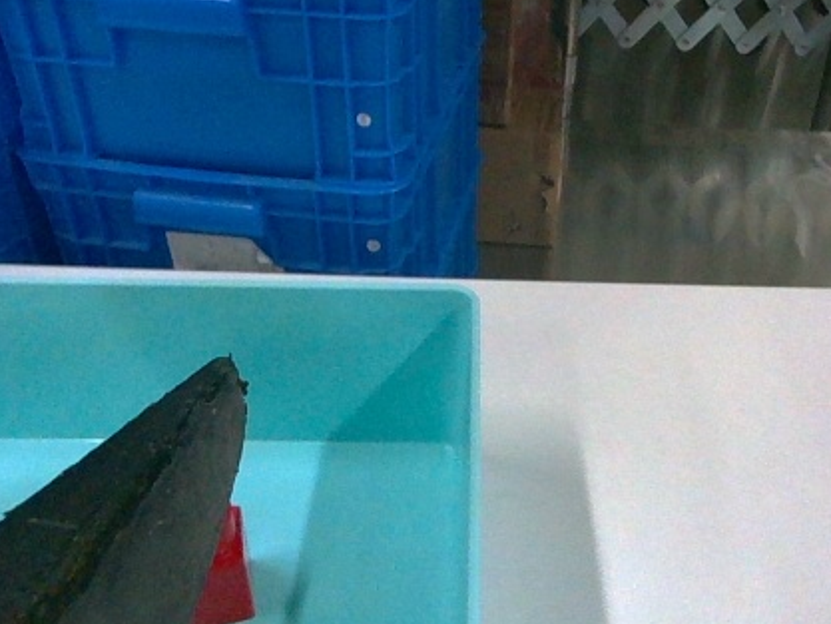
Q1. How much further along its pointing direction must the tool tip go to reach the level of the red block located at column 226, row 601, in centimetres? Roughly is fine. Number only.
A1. 13

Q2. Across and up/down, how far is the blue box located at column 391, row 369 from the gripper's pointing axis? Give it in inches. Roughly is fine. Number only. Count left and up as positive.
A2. (3, -8)

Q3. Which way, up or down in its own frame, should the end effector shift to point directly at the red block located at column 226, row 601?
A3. down

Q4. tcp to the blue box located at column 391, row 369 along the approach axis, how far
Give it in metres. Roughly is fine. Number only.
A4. 0.24

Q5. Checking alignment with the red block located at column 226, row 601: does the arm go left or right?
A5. left

